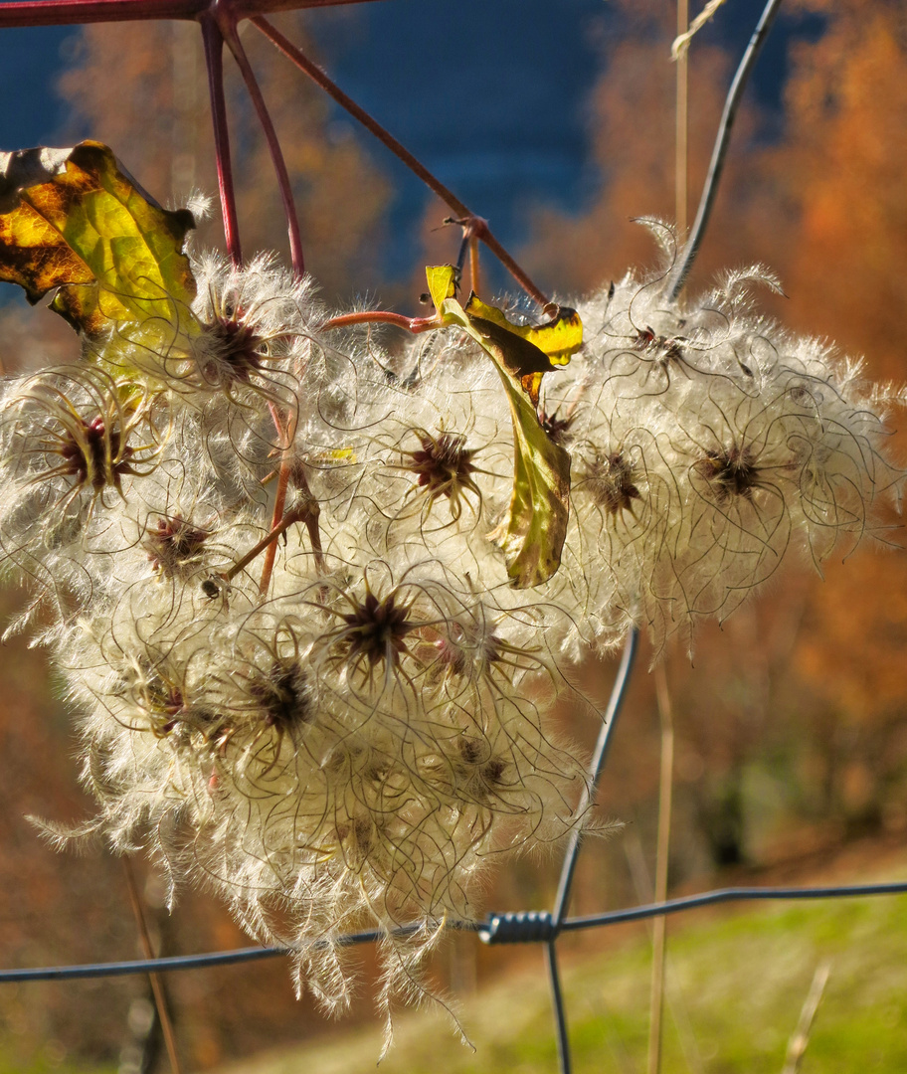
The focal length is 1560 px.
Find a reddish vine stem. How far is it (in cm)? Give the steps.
Position in the image: (400, 155)
Opposite edges: (254, 17), (548, 300)
Span in the image = √((548 - 254)² + (300 - 17)²) = 408 px
Actual span ≈ 7.3 cm
Depth = focal length × actual span / span in the image = 1560 × 7.3 / 408 = 27.9 cm
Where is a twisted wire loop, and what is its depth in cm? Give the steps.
Position in the image: (519, 927)
Opposite edges: (478, 930), (554, 925)
Span in the image = √((554 - 478)² + (930 - 925)²) = 76 px
Actual span ≈ 1.7 cm
Depth = focal length × actual span / span in the image = 1560 × 1.7 / 76 = 34.9 cm
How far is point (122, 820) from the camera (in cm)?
27.0
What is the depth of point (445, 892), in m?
0.26
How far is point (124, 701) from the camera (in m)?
0.25
